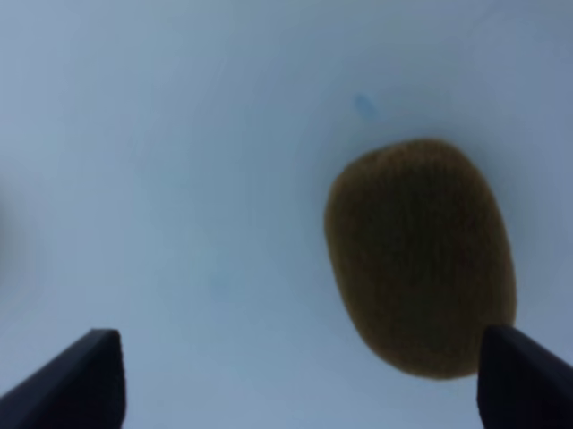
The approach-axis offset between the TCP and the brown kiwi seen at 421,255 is 0.076 m.
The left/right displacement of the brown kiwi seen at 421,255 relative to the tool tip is 0.048 m right.
